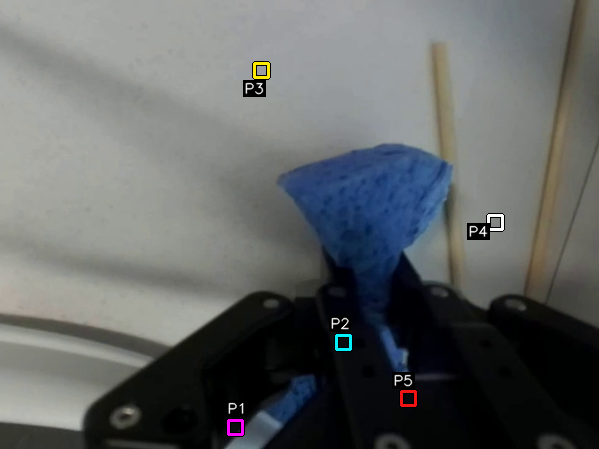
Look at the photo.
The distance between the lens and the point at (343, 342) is 9.8 cm.
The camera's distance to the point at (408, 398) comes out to 8.2 cm.
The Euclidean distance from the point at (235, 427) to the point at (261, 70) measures 11.3 cm.
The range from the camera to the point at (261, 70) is 15.7 cm.
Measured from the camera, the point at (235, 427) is 10.3 cm away.
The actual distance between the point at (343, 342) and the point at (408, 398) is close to 1.9 cm.
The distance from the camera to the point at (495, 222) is 22.5 cm.
